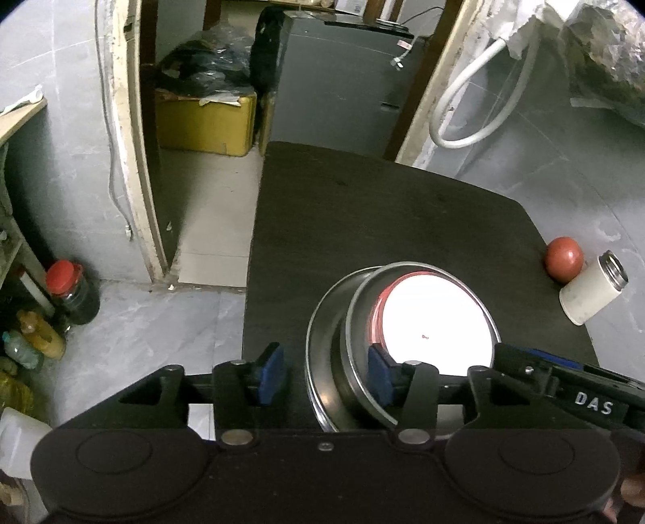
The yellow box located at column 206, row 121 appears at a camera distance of 134.4 cm.
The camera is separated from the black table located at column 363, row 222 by 33.3 cm.
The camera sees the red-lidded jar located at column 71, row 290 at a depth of 72.3 cm.
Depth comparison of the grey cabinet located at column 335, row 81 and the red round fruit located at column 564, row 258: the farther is the grey cabinet.
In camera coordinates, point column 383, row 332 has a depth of 16.2 cm.
